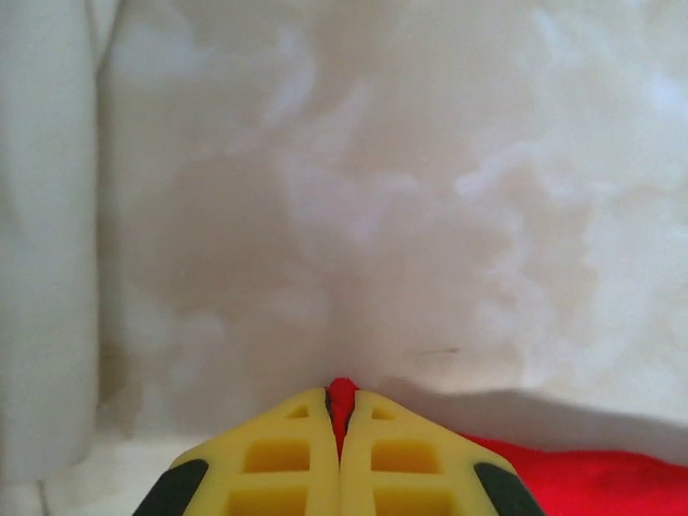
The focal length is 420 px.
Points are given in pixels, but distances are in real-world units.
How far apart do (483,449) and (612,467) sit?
0.05 metres

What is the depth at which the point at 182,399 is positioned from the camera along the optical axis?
0.10 m

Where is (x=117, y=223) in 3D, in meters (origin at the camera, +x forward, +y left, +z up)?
(0.092, 0.048, 0.008)

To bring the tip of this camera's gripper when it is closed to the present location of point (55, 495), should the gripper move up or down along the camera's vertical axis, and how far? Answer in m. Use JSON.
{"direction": "down", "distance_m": 0.020}

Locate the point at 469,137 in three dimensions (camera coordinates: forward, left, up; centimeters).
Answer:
(9.3, -2.9, 2.8)

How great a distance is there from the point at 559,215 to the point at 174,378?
95mm

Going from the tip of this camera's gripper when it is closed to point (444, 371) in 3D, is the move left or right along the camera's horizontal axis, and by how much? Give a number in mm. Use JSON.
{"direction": "right", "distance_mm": 24}

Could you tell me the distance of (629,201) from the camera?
0.10 m

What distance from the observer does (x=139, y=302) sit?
94 millimetres

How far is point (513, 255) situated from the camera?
96 mm

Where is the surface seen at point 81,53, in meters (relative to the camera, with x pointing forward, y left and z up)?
(0.081, 0.050, 0.041)

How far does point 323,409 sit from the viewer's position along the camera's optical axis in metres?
0.08

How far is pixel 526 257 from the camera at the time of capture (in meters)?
0.10

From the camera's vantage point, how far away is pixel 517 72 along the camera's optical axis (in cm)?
9.2

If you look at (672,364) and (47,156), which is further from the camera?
(672,364)

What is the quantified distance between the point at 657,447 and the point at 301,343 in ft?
0.29

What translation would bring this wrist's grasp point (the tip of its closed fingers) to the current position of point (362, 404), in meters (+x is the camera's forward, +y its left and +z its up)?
(-0.010, -0.004, 0.006)

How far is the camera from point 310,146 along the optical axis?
3.62 inches

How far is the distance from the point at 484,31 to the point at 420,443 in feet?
0.28

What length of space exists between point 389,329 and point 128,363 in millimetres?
59

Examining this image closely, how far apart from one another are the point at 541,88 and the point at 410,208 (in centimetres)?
3.9

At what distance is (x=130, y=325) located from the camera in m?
0.09

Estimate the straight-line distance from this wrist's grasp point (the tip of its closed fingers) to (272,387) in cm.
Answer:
1.7
